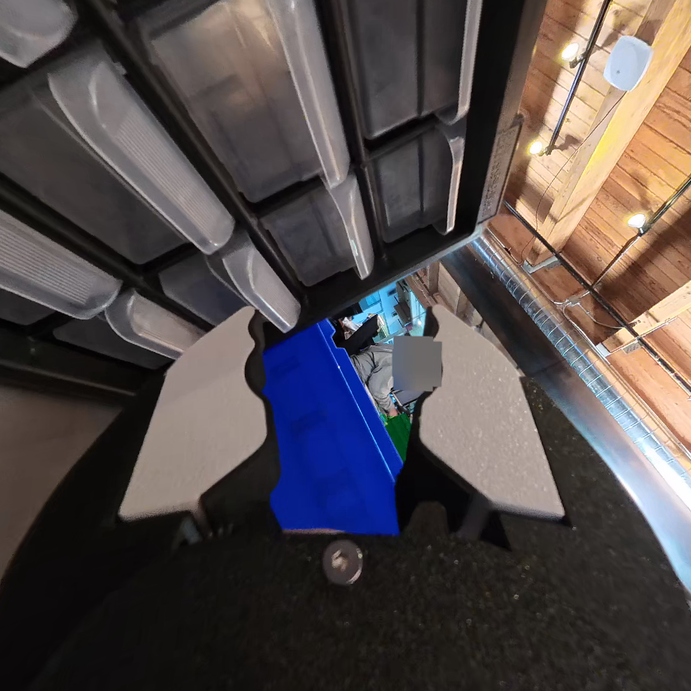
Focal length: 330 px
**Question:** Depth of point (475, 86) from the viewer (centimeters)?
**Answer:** 10.7 cm

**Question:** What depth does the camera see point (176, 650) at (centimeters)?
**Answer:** 4.3 cm

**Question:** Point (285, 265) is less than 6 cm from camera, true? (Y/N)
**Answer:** N

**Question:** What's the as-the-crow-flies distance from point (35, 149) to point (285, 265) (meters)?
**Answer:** 0.085 m

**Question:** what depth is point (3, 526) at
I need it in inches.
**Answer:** 4.2 in

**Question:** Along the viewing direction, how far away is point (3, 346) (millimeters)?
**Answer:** 113 mm

